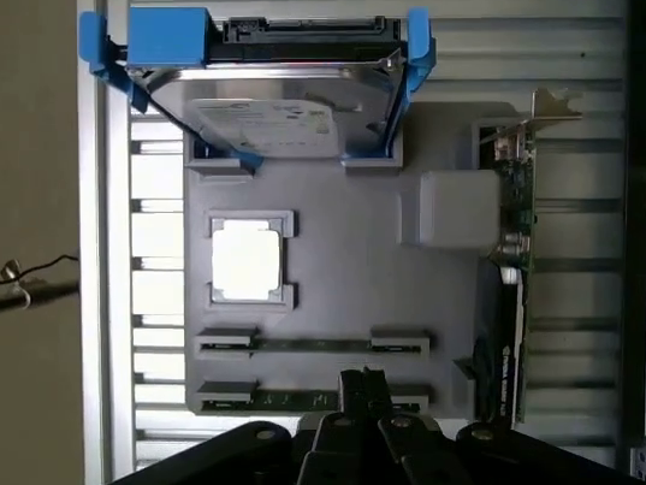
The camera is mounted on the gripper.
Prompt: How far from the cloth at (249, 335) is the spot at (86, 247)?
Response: cloth not visible

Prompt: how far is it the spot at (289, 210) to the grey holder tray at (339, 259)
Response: 4.6 centimetres

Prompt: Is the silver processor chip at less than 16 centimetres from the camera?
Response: no

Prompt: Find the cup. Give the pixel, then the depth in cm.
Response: not in view

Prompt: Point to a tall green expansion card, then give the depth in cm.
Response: (509, 270), 23.8 centimetres

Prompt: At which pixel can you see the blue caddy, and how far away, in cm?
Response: (268, 92), 17.9 centimetres

